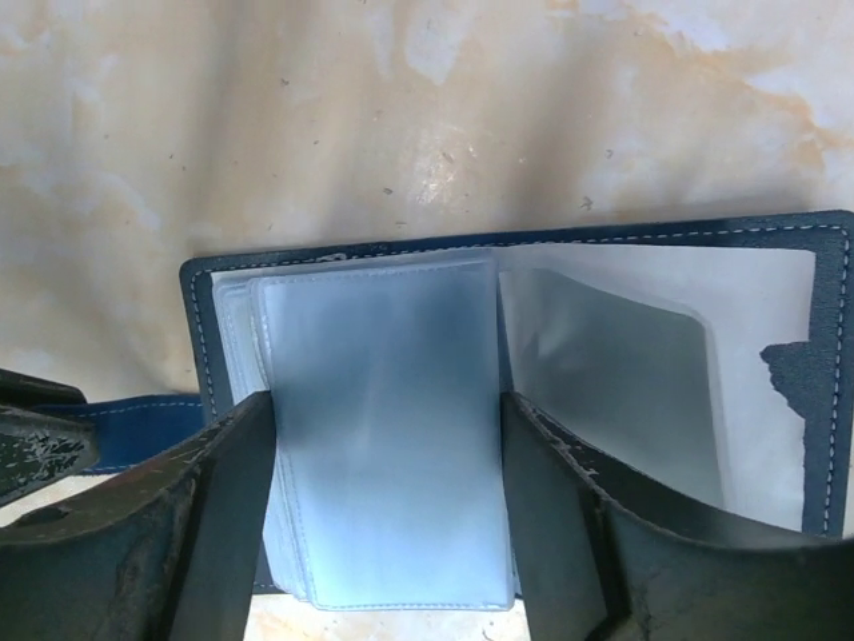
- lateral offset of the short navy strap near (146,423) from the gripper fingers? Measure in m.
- 0.068 meters to the left.
